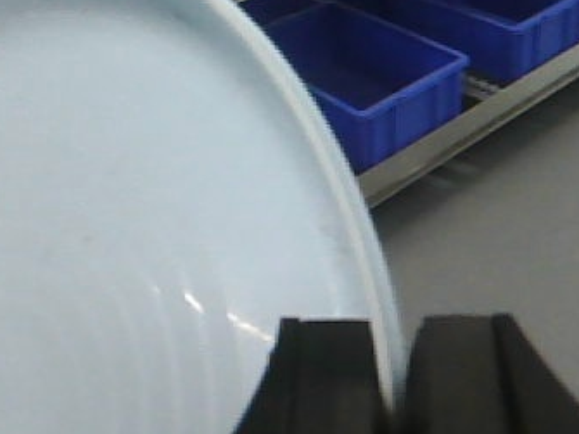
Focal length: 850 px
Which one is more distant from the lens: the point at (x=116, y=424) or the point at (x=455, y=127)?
the point at (x=455, y=127)

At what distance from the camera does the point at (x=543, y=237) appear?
approx. 186.7 centimetres

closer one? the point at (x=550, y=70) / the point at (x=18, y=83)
the point at (x=18, y=83)

